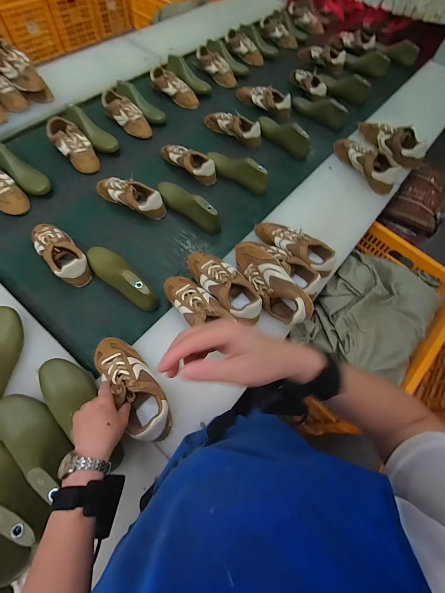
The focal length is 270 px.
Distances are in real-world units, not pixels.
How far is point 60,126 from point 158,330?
2.500 ft

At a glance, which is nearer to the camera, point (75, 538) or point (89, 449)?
point (75, 538)

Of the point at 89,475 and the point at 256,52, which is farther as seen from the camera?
the point at 256,52

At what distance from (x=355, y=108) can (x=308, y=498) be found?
1418 mm

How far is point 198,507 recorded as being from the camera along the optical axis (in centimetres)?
22.5

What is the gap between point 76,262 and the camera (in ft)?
2.111

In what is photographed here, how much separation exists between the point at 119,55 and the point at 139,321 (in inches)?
49.33

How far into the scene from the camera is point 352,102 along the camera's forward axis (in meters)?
1.107

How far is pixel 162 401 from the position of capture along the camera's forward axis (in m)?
0.482

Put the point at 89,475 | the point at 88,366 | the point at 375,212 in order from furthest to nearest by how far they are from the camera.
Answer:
the point at 375,212 → the point at 88,366 → the point at 89,475

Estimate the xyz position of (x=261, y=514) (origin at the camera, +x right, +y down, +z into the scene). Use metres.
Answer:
(0.030, 0.166, 0.204)

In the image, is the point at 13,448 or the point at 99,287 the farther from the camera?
the point at 99,287

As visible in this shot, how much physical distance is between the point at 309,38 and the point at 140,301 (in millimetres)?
1770

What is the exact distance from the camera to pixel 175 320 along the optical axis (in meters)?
0.609

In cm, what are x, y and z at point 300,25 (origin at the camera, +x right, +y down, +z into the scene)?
(42.7, -147.4, 145.8)

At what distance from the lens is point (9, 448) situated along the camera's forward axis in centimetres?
45.1

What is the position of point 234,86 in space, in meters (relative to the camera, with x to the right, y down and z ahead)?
(0.050, -0.902, 1.150)

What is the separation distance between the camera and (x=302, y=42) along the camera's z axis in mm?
1462

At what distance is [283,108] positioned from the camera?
105.0 centimetres

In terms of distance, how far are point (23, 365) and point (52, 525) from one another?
0.329 metres

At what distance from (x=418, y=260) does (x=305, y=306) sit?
60.8cm

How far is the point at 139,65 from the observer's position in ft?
3.695

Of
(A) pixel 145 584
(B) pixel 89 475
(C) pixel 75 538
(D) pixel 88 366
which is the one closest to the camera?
(A) pixel 145 584
